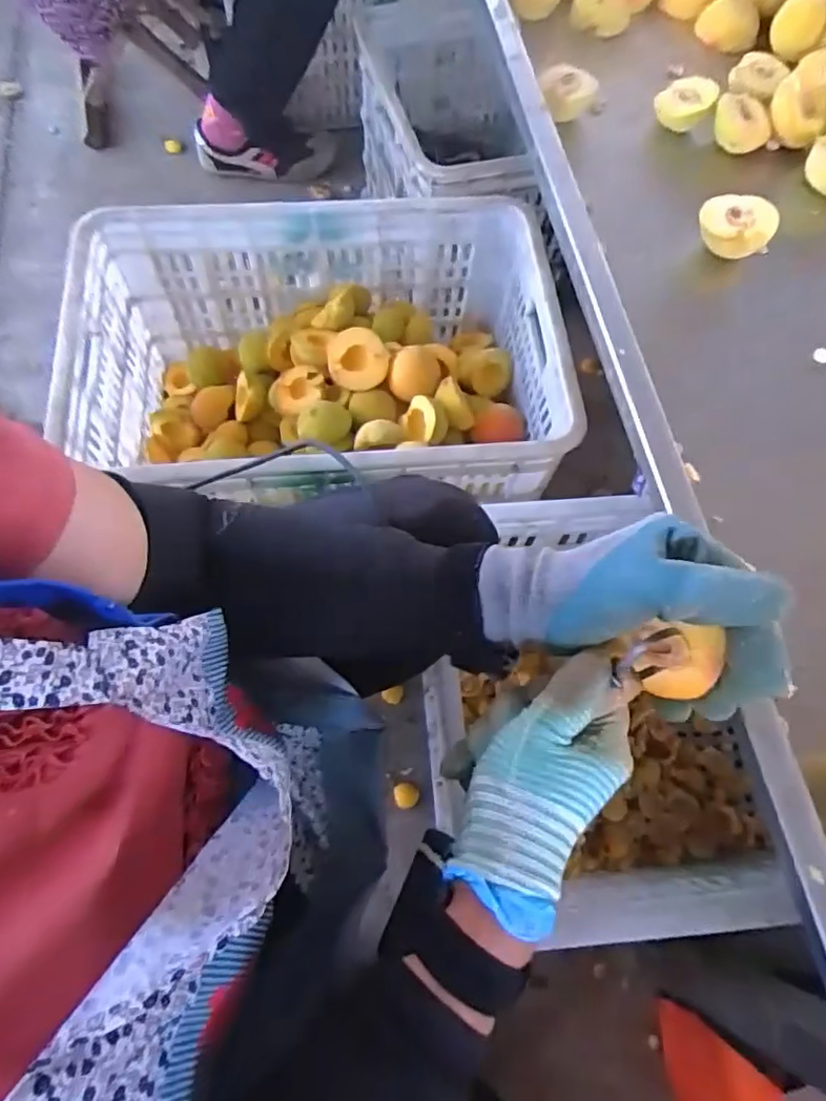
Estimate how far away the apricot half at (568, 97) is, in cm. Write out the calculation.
Opposite edges: (539, 87), (599, 87)
Real size ≈ 5.7 cm
Apparent size = 599 - 539 = 60 px
Focal length ≈ 630 px
Distance = focal length × real size / apparent size = 630 × 5.7 / 60 = 59.9 cm
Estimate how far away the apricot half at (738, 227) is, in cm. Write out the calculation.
Opposite edges: (698, 225), (779, 225)
Real size ≈ 6.9 cm
Apparent size = 779 - 698 = 81 px
Distance = focal length × real size / apparent size = 630 × 6.9 / 81 = 53.7 cm
